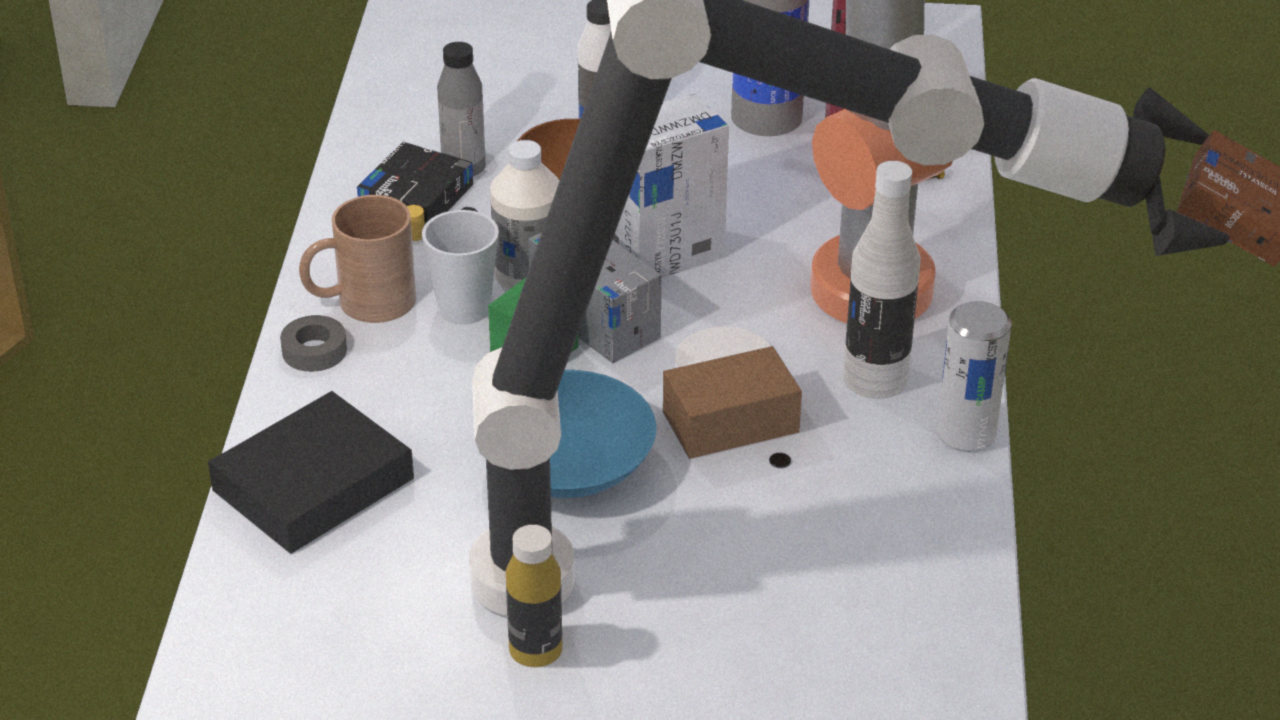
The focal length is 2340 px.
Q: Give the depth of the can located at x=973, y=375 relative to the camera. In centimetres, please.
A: From the viewpoint of this photo, the can located at x=973, y=375 is 201cm away.
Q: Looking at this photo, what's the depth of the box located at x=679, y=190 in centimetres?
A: The box located at x=679, y=190 sits 221cm from the camera.
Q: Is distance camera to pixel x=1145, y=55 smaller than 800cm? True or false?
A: true
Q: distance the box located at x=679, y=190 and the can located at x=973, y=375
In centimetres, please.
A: The can located at x=973, y=375 lies at a distance from the box located at x=679, y=190 of about 36cm.
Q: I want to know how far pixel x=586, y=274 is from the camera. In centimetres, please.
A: In camera coordinates, pixel x=586, y=274 has a depth of 172cm.
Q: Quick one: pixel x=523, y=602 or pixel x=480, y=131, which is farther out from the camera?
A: Comparing pixel x=523, y=602 and pixel x=480, y=131, the more distant object is pixel x=480, y=131.
